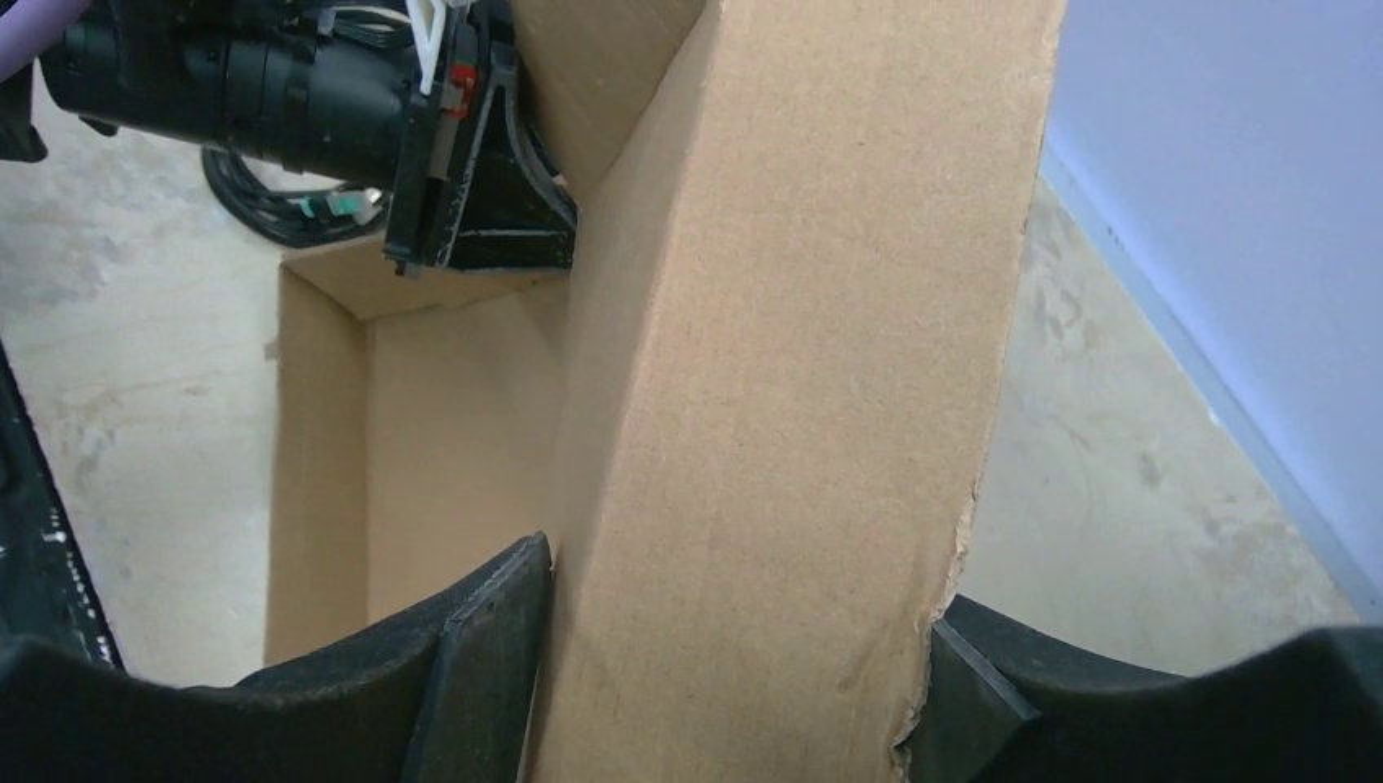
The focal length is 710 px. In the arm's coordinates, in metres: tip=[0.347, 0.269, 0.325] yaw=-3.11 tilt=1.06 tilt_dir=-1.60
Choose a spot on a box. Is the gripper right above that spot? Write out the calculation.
Box: at (708, 406)
Where the gripper would land: (695, 526)
Error right in the image ≈ -0.003 m
Error up in the image ≈ 0.014 m
Image right, in the arm's axes = (cos(yaw), sin(yaw)) = (cos(-3.11), sin(-3.11)) = (-1.000, -0.032)
Image up, in the arm's axes = (-sin(yaw), cos(yaw)) = (0.032, -1.000)
Move = error right × image right + error up × image up = -0.003 × (-1.000, -0.032) + 0.014 × (0.032, -1.000) = (0.003, -0.014) m
Target = tip + move = (0.347, 0.269) + (0.003, -0.014) = (0.350, 0.255) m
Distance to move = √(0.003² + (-0.014)²) = 0.014 m
Lined up (within 0.02 m)? 0.014 < 0.02, so yes
